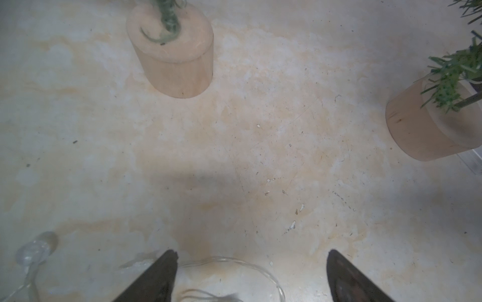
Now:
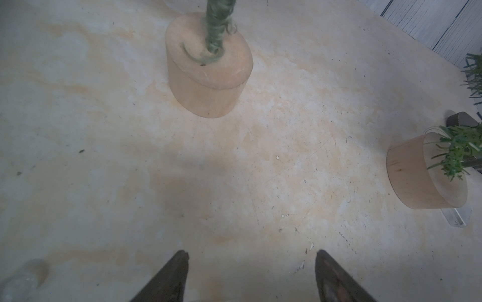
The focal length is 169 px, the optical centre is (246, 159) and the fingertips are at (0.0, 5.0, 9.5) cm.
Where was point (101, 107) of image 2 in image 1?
[88, 103]
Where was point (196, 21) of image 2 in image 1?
[151, 5]
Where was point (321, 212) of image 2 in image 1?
[311, 173]
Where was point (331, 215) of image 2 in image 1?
[322, 175]
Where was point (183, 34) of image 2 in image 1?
[142, 21]
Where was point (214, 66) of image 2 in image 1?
[174, 43]
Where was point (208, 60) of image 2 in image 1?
[167, 38]
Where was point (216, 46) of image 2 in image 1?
[172, 23]
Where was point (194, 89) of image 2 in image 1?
[160, 69]
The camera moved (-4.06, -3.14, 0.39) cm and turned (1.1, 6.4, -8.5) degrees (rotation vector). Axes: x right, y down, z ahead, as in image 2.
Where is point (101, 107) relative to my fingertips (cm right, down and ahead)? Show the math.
In image 1: (88, 103)
Lens distortion: small
With the camera's turn undone = (88, 103) rotated by (-1.1, -6.4, 8.5) degrees = (61, 73)
Shift in x = 61 - 101 = -40 px
Pixels from centre = 61 - 246 = -185 px
Depth = (focal length * move right - pixels from centre * move ahead) / shift = (169 * (-4.06) - (-185) * 0.39) / (-40) = (-686.14 - (-72.15)) / (-40) = -613.99 / (-40) = 15.3 cm
Right of the camera ≈ -13.2 cm
Down from the camera ≈ -4.5 cm
From the fingertips = (right, down, depth) - fingertips = (-13.2, -4.5, 15.3) - (0.0, 5.0, 9.5) = (-13.2, -9.5, 5.8) cm
Between the fingers? no
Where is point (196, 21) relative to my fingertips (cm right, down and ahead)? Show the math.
In image 1: (151, 5)
Lens distortion: small
With the camera's turn undone = (151, 5) rotated by (-1.1, -6.4, 8.5) degrees = (152, -13)
Shift in x = 152 - 196 = -44 px
Pixels from centre = 152 - 246 = -94 px
Depth = (focal length * move right - pixels from centre * move ahead) / shift = (169 * (-4.06) - (-94) * 0.39) / (-44) = (-686.14 - (-36.66)) / (-44) = -649.48 / (-44) = 14.8 cm
Right of the camera ≈ -4.4 cm
Down from the camera ≈ -11.4 cm
From the fingertips = (right, down, depth) - fingertips = (-4.4, -11.4, 14.8) - (0.0, 5.0, 9.5) = (-4.4, -16.4, 5.3) cm
Between the fingers? no
